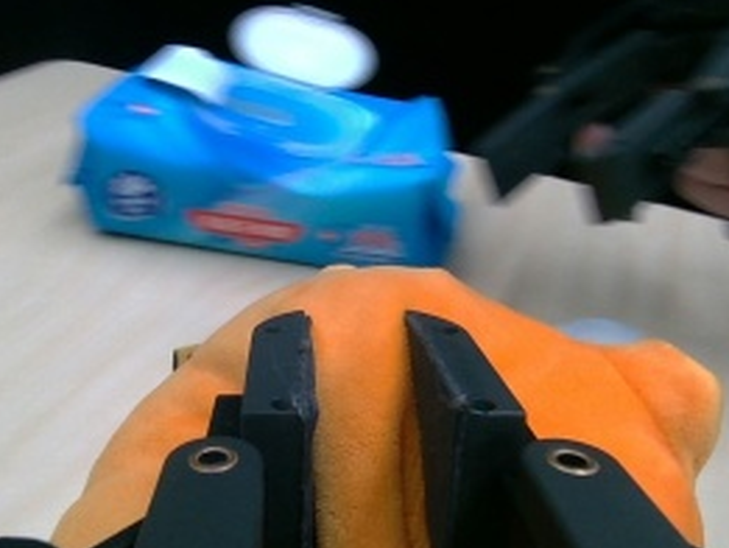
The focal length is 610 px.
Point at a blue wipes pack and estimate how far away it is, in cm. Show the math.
Pixel: (247, 160)
Edge pixels: (82, 129), (449, 188)
Size in the image = sqrt((449 - 82)**2 + (188 - 129)**2) = 372 px
Real size ~ 19.1 cm
Distance = focal length * real size / size in the image = 610 * 19.1 / 372 = 31.3 cm
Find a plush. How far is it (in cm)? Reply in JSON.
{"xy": [621, 398], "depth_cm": 9.8}
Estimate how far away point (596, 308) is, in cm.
32.5
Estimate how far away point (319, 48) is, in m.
0.395
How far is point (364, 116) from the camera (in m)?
0.366
